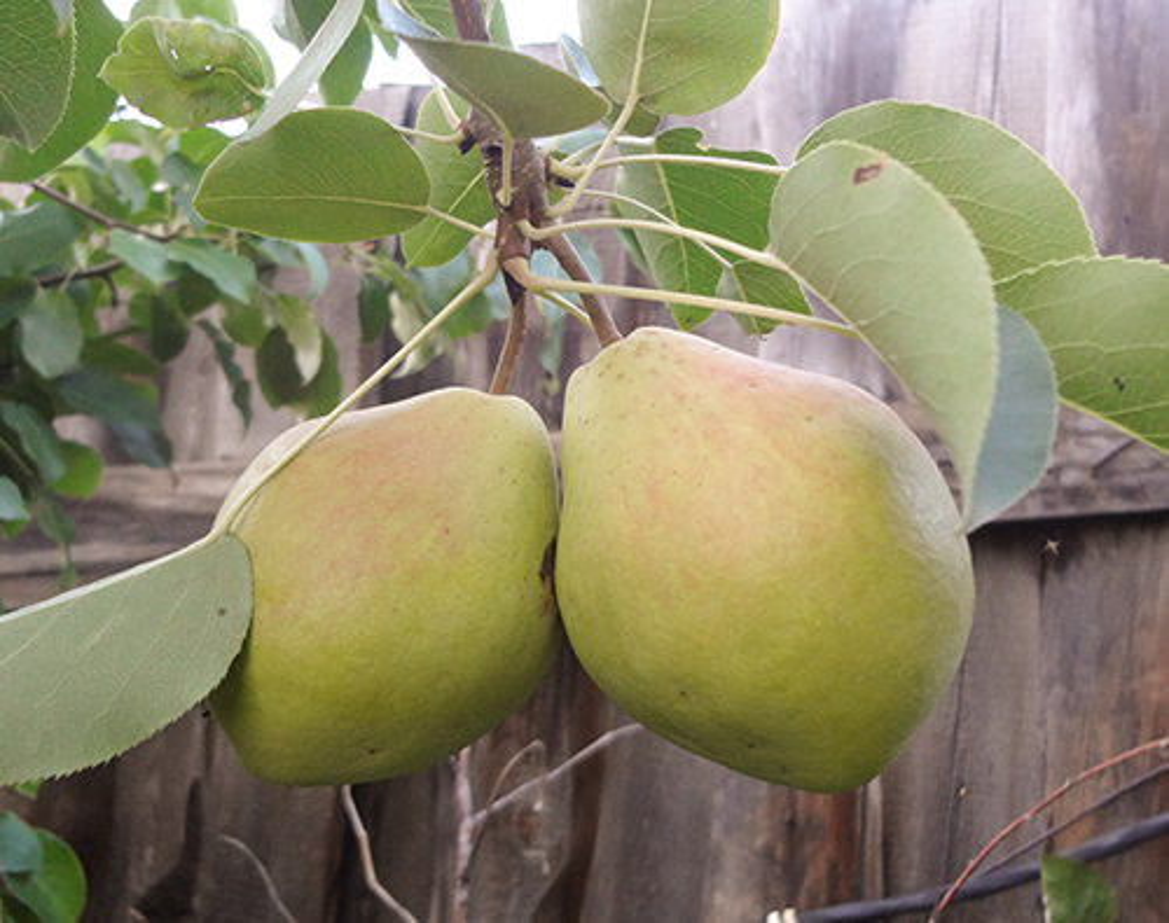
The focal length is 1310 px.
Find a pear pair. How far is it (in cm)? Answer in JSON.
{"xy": [655, 573], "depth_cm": 24.0}
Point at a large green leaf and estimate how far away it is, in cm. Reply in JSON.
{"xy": [898, 283], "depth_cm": 21.1}
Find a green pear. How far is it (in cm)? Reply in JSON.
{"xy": [758, 561], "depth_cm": 23.2}
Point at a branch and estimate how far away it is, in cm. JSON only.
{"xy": [97, 213], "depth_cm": 53.5}
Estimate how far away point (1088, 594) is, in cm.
53.3
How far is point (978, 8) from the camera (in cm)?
59.9
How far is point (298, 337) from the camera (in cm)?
54.2
